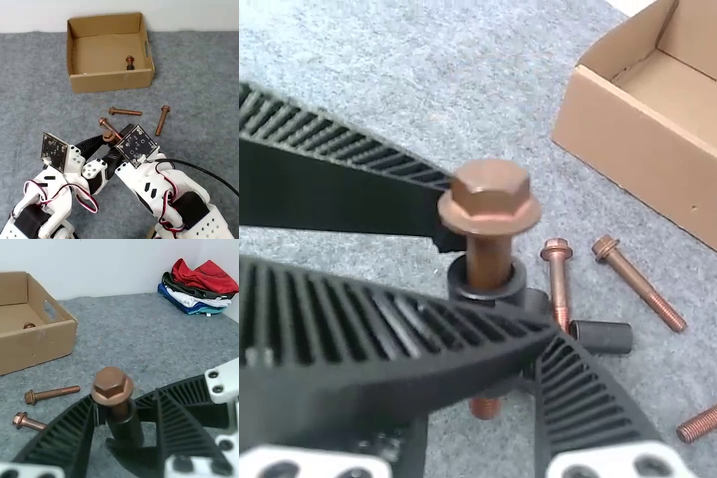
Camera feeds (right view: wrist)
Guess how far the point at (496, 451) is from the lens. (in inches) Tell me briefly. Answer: The range from the camera to the point at (496, 451) is 9.1 inches.
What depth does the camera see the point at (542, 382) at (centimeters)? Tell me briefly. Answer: The point at (542, 382) lies at roughly 9.7 centimeters from the camera.
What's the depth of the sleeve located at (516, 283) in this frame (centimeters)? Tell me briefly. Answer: In camera coordinates, the sleeve located at (516, 283) has a depth of 9.9 centimeters.
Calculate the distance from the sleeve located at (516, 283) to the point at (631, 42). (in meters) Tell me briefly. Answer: As the crow flies, the sleeve located at (516, 283) to the point at (631, 42) is 0.343 meters.
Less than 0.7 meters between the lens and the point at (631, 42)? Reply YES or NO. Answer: YES
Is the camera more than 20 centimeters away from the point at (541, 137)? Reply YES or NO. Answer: YES
